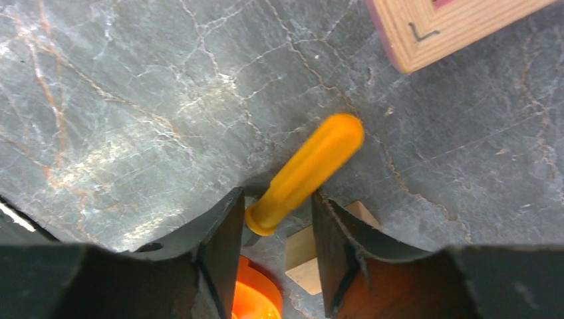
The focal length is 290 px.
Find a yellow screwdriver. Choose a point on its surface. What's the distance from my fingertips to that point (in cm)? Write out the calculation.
Where the fingertips would meet: pixel (277, 192), depth ≈ 15.0 cm
Yellow screwdriver: pixel (335, 139), depth ≈ 11.8 cm
Ahead = object depth - fingertip depth = 11.8 - 15.0 = -3.2 cm
Right of the fingertips ≈ 2.4 cm
Down from the fingertips ≈ -2.5 cm
Straight-line distance = sqrt(ahead^2 + right^2 + down^2) = sqrt((-3.2)^2 + 2.4^2 + (-2.5)^2) = 4.7 cm
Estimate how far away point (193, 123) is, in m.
0.135
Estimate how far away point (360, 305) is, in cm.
6.4
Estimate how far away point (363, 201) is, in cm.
15.3
